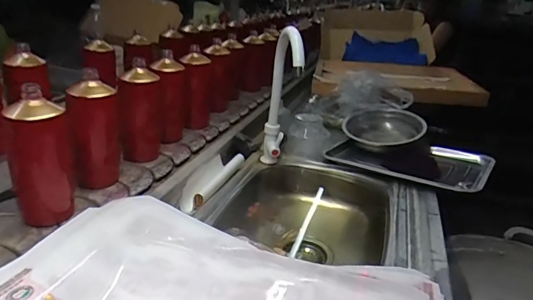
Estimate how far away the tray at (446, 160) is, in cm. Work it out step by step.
Edge pixels: (331, 147), (489, 177)
Real span ~ 37.1 cm
Span in pixels = sqrt((489 - 331)**2 + (177 - 147)**2) = 161 px
Focal length ~ 420 px
Distance = focal length * real span / span in pixels = 420 * 37.1 / 161 = 96.8 cm
